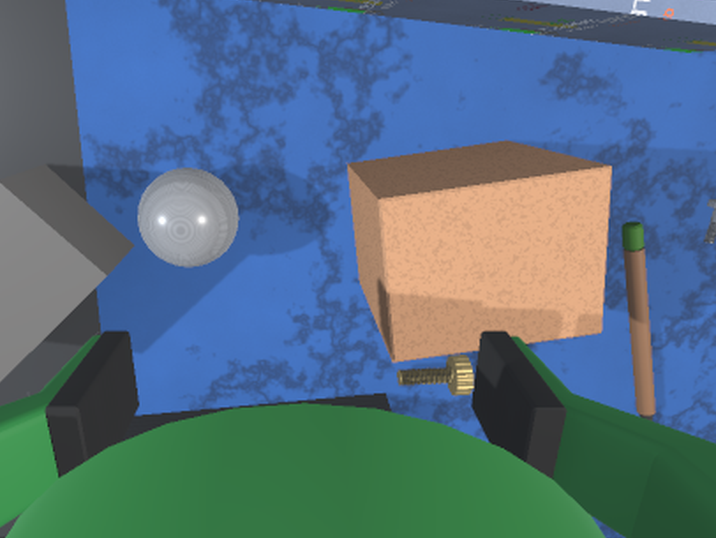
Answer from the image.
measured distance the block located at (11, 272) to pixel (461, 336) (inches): 6.4
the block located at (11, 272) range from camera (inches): 7.3
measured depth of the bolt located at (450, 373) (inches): 10.2
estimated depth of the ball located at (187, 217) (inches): 7.4
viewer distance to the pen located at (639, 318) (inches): 10.5
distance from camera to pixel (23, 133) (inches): 8.1
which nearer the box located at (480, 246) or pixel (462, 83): box located at (480, 246)
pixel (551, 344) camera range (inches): 10.8
